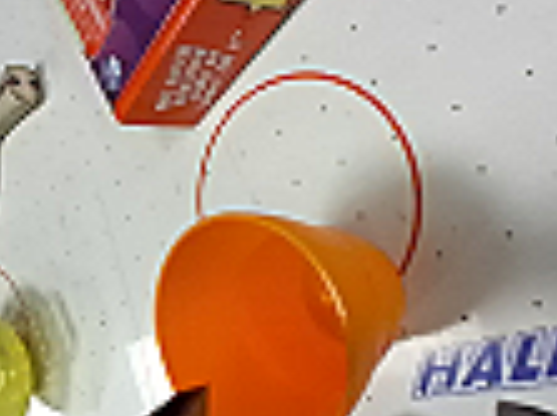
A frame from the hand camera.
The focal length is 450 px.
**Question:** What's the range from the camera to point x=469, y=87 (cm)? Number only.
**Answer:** 17

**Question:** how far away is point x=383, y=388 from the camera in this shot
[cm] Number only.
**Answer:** 19

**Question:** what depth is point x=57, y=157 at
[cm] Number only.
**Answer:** 34

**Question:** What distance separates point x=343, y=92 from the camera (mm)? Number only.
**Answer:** 197

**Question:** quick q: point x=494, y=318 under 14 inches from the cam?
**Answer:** Yes

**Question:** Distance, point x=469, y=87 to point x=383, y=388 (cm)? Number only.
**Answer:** 13

